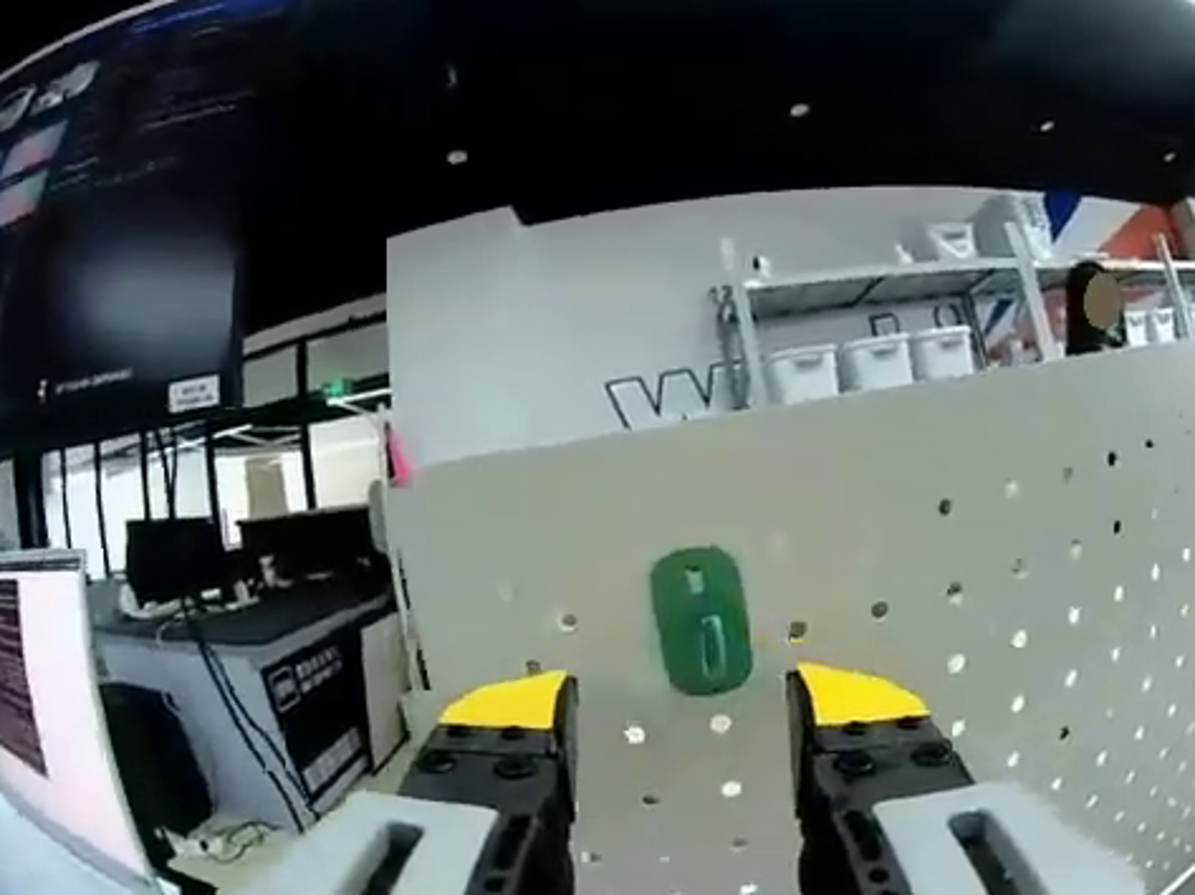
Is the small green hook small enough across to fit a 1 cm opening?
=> Nope.
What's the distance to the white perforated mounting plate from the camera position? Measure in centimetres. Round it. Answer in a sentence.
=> The camera sees the white perforated mounting plate at a depth of 14 cm.
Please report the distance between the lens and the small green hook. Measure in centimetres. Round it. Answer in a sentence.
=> Looking through the camera, the small green hook is about 14 cm away.
